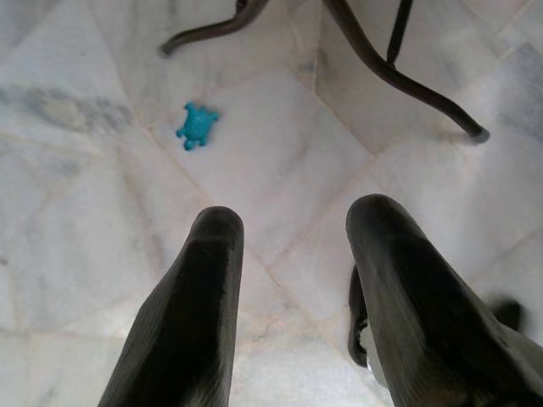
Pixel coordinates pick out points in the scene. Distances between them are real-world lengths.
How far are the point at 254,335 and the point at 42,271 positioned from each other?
478 millimetres

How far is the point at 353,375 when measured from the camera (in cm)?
63.1

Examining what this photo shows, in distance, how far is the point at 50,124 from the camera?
76.8 cm

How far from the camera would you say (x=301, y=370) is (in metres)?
0.645

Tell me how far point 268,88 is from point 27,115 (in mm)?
555

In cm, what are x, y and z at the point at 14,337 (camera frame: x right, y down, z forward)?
(-55.2, 28.7, 73.9)

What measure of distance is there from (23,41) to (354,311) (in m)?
0.957

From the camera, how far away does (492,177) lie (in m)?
0.637

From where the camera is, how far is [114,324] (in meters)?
0.715

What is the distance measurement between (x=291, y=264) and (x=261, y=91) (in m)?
0.352

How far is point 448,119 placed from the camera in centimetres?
65.3

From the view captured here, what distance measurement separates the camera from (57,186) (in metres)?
0.749

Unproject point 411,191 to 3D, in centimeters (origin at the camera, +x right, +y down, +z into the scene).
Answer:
(25.9, -2.2, 65.0)

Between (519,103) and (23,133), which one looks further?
(23,133)

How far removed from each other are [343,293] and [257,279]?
0.540 ft

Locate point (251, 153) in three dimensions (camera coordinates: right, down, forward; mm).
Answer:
(-43, -98, 694)

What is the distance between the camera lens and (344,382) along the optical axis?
63.2cm

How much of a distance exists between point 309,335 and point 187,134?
0.463 meters

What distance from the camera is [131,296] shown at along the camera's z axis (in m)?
0.712

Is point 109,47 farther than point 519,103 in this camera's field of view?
Yes
